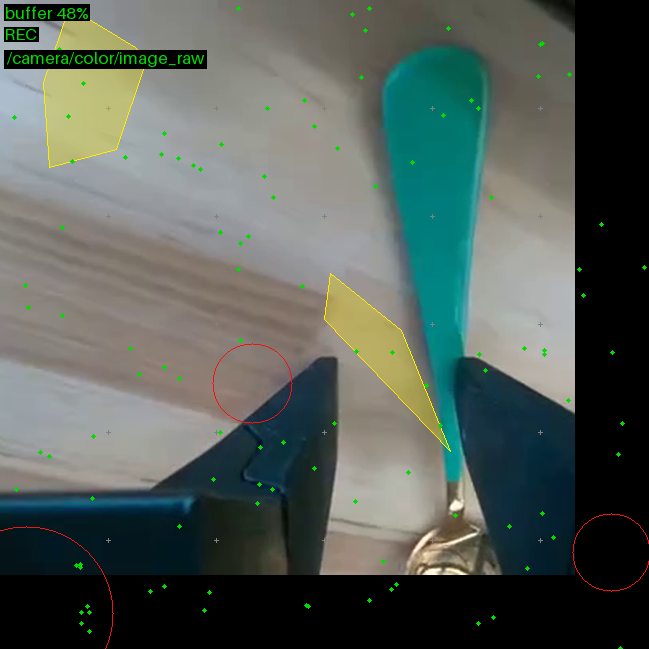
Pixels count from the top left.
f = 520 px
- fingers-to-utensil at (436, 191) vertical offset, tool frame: 1.6 inches up.
